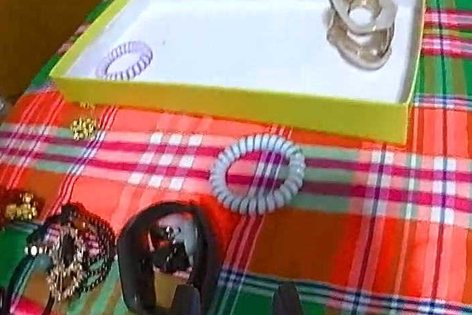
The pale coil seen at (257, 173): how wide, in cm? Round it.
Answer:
I'd say 5 centimetres.
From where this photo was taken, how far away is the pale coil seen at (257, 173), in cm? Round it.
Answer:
Estimated at 24 centimetres.
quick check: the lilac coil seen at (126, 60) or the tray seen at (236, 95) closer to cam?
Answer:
The tray is in front.
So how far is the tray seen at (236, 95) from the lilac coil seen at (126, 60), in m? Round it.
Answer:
Around 0.15 metres.
